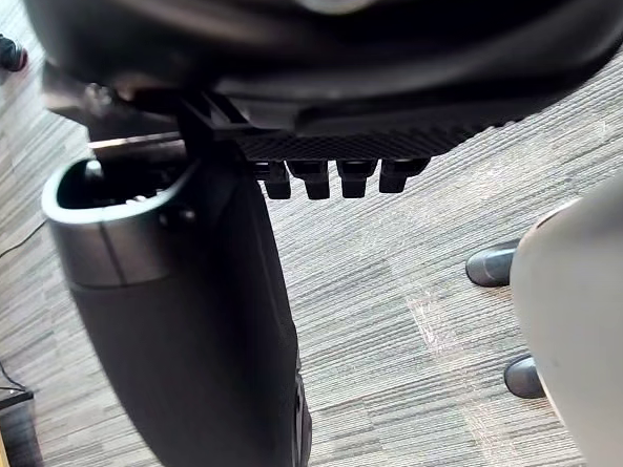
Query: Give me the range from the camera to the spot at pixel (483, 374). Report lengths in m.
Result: The distance between the lens and the spot at pixel (483, 374) is 0.527 m.
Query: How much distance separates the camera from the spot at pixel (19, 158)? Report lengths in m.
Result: The spot at pixel (19, 158) sits 1.094 m from the camera.
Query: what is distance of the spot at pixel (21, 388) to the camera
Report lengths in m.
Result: The spot at pixel (21, 388) sits 1.038 m from the camera.
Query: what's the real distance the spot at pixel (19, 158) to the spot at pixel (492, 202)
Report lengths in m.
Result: The distance from the spot at pixel (19, 158) to the spot at pixel (492, 202) is 1.429 m.
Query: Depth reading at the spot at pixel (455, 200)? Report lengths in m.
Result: From where the picture was taken, the spot at pixel (455, 200) is about 0.548 m away.
